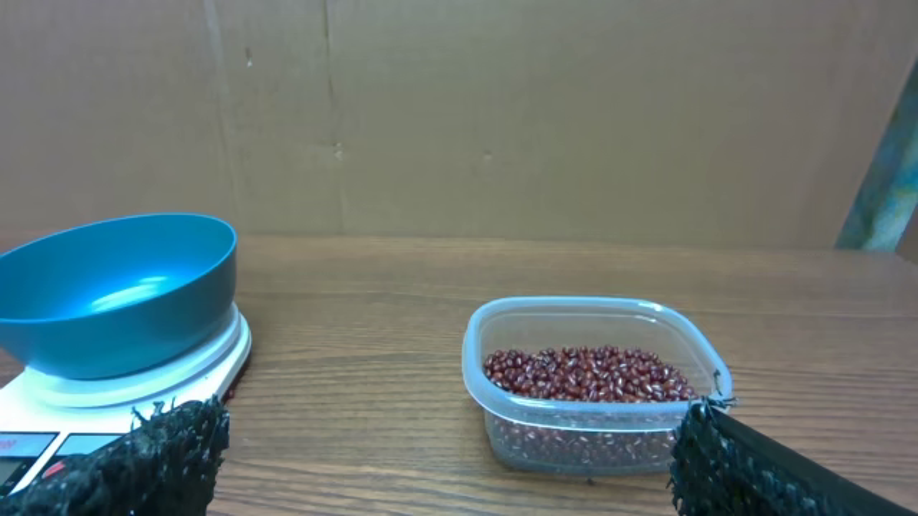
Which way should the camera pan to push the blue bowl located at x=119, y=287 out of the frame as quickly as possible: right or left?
right
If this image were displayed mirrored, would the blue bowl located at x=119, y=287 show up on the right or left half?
right
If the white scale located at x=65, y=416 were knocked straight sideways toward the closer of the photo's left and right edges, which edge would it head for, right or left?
left
